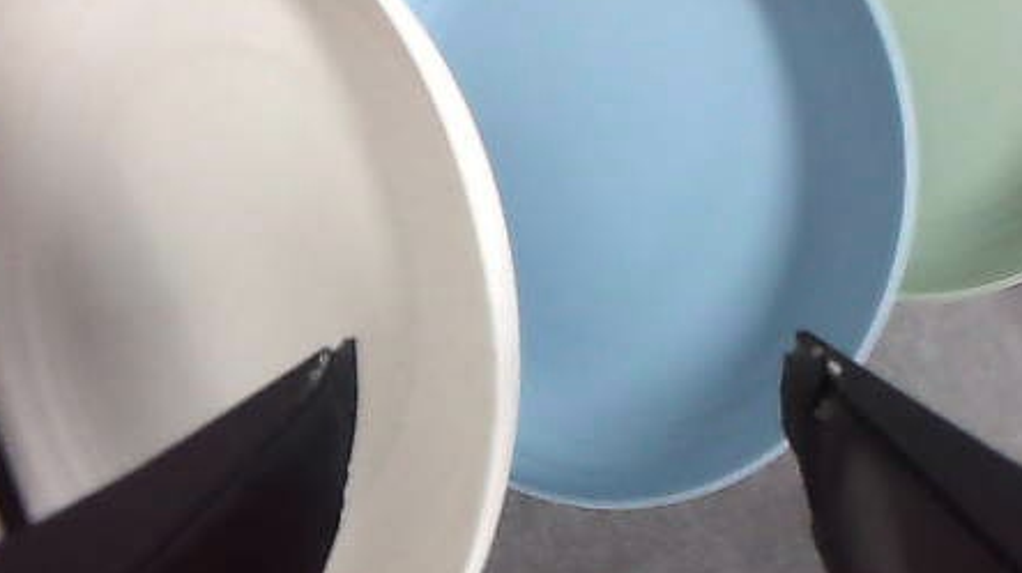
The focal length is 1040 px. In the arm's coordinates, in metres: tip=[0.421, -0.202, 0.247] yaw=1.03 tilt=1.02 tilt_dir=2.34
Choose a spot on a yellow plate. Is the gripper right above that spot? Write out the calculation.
Yellow plate: at (169, 185)
Where the gripper would land: (396, 549)
Gap right in the picture ≈ -0.057 m
Gap up in the picture ≈ 0.092 m
Picture right, in the arm's axes = (cos(yaw), sin(yaw)) = (cos(1.03), sin(1.03)) = (0.515, 0.857)
Picture up, in the arm's axes = (-sin(yaw), cos(yaw)) = (-0.857, 0.515)
Move = gap right × picture right + gap up × picture up = -0.057 × (0.515, 0.857) + 0.092 × (-0.857, 0.515) = (-0.108, -0.001) m
New position = tip + move = (0.421, -0.202) + (-0.108, -0.001) = (0.313, -0.203) m
Length of the move = √((-0.108)² + (-0.001)²) = 0.108 m
Lined up (within 0.02 m)? 0.108 ≥ 0.02, so no
